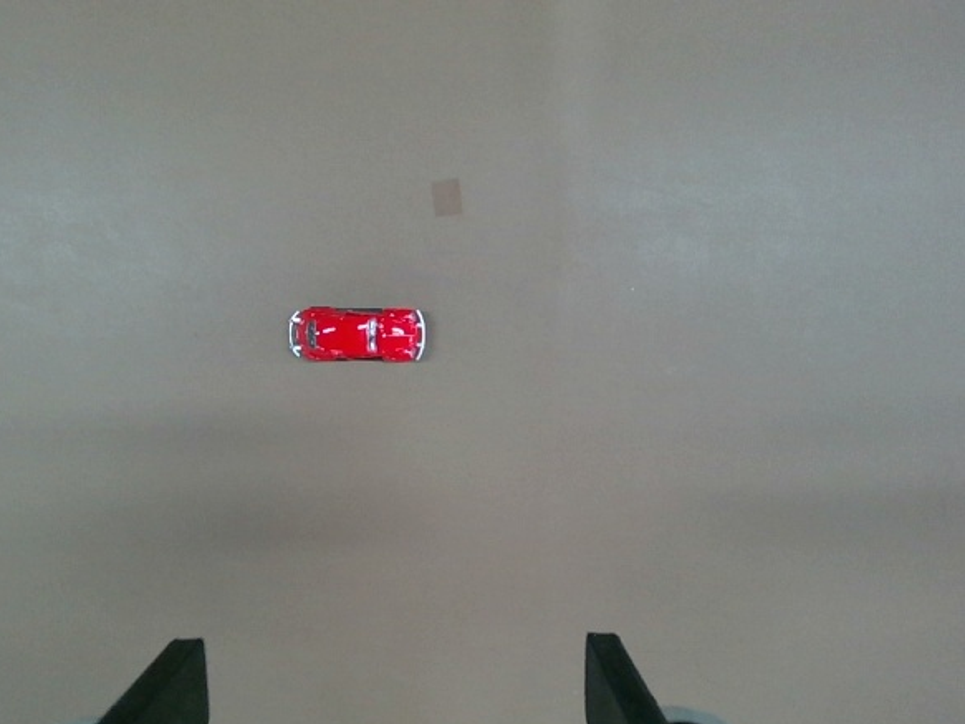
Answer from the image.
Q1. How far in front of the tool tip does the glossy red car sit along the approach axis, ignoring sideways offset? In centimeters, please.
A1. 39.1 cm in the pointing direction.

Q2. How far must the end effector travel sideways and vertically to aim directly at the glossy red car? In centimeters, please.
A2. Needs 9.0 cm left and 9.0 cm up to point at the glossy red car.

